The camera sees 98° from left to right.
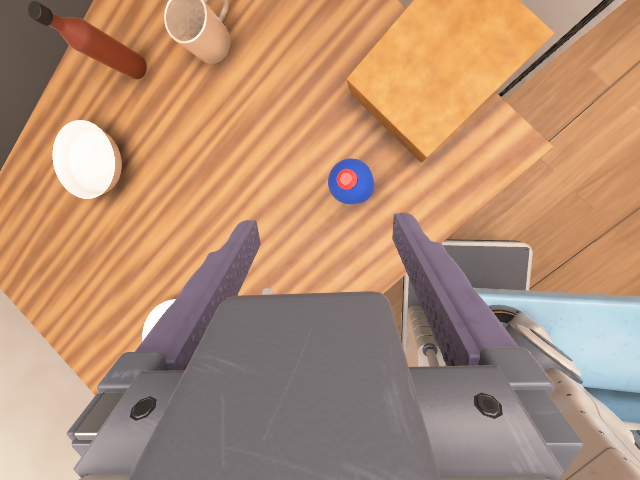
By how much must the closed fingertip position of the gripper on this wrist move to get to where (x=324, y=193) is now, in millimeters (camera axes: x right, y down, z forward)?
(7, -93, 428)

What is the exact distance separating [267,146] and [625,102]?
5.702 feet

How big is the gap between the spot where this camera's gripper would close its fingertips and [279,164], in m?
0.476

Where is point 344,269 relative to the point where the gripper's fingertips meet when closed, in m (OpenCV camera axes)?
(0.051, 0.071, 0.441)

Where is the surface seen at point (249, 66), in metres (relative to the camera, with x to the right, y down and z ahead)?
(-0.150, -0.370, 0.593)

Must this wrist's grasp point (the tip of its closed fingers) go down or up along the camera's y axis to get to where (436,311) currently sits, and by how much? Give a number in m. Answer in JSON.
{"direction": "down", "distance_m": 0.032}

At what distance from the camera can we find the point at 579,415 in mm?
272

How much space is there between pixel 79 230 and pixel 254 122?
0.571 meters

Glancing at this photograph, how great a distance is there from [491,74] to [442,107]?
84 millimetres

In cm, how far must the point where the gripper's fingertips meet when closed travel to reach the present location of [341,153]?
44.6

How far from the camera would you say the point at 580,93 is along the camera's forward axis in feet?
4.341

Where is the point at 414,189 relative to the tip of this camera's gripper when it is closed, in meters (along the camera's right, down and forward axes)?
(0.187, -0.095, 0.389)

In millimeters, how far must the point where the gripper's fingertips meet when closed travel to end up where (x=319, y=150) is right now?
456

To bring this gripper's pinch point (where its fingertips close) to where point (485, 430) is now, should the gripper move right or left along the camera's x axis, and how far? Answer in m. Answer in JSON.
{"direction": "right", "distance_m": 0.026}

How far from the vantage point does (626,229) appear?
1.358m

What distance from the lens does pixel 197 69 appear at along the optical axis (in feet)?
2.026

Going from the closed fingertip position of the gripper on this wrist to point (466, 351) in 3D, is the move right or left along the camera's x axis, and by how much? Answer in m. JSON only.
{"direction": "right", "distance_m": 0.037}

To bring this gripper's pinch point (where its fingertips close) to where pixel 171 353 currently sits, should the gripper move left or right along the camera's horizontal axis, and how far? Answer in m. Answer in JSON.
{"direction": "left", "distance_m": 0.047}

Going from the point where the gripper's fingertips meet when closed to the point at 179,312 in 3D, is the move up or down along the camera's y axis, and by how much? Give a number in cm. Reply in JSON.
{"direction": "down", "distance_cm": 3.2}

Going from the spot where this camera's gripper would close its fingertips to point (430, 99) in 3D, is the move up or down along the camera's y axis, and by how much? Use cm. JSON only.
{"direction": "up", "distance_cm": 23.0}
